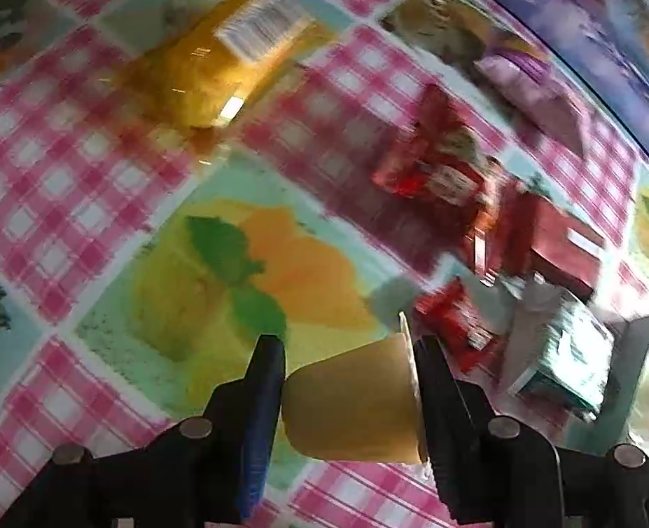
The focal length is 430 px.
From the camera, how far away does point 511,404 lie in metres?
0.206

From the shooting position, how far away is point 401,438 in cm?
10.0

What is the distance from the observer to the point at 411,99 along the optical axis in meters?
0.241

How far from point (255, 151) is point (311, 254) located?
5.9cm

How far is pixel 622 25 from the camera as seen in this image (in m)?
0.256

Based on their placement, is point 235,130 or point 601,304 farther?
point 601,304

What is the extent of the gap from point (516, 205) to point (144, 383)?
20.9cm

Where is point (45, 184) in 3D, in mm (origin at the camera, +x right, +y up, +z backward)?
(-133, 35, -170)

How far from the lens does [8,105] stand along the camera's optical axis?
171mm

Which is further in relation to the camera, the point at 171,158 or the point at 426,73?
the point at 426,73

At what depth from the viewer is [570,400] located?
0.197 metres

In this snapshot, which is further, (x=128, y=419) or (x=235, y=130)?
(x=235, y=130)

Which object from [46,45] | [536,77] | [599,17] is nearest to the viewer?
[46,45]

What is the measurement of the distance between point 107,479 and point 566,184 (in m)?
0.303

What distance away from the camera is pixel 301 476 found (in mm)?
171

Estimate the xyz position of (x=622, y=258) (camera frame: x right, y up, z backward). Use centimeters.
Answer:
(21.9, 0.1, -26.3)

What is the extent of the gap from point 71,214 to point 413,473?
198 millimetres

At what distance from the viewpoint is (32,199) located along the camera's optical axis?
16.6cm

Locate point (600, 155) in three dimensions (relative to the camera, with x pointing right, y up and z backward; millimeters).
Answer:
(222, 85, -286)

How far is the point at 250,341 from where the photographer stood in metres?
0.181

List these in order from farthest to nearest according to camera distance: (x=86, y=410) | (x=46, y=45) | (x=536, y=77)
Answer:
(x=536, y=77) > (x=46, y=45) > (x=86, y=410)

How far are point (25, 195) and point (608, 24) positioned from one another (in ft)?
1.407

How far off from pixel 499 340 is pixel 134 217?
0.183 m
